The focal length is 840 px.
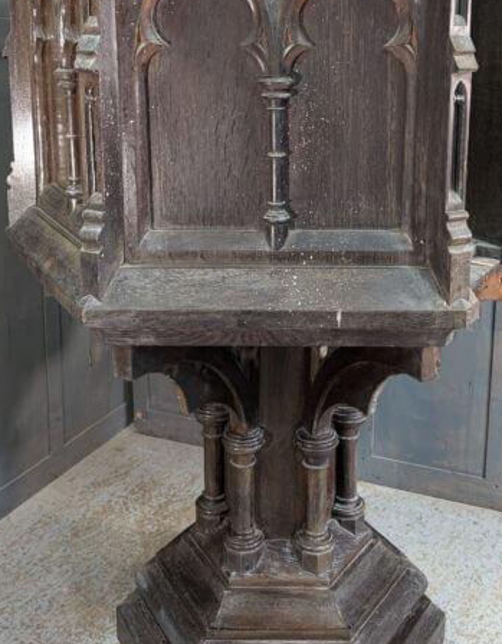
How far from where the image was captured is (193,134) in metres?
1.27

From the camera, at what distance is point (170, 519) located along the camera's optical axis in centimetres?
244

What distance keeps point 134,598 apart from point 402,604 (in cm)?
59

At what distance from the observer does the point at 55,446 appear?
2.64 metres

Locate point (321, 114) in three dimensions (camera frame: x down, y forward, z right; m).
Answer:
(-0.31, 1.24, 0.11)

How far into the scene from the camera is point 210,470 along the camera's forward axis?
6.27 feet

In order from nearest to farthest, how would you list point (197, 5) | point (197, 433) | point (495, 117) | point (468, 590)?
1. point (197, 5)
2. point (495, 117)
3. point (468, 590)
4. point (197, 433)

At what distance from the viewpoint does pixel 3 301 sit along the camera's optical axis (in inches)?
92.3

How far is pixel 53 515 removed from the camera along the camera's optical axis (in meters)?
2.46

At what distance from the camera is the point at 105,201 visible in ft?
4.04

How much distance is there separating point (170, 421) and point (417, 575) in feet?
3.93

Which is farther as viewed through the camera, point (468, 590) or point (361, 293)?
point (468, 590)

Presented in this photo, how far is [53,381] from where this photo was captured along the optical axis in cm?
260

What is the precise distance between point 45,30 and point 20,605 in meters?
1.35

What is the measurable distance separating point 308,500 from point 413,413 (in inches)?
35.5

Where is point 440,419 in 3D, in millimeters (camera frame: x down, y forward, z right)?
(286, 2507, 564)

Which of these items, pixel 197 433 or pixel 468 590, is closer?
pixel 468 590

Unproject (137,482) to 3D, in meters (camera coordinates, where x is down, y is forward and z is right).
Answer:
(0.49, 2.64, -0.35)

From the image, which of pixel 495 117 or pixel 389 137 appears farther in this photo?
pixel 495 117

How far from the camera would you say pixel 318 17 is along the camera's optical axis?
120cm

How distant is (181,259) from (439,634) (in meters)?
1.11

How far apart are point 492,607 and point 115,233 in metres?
1.38

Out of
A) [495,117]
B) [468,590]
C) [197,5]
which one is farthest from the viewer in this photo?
[468,590]
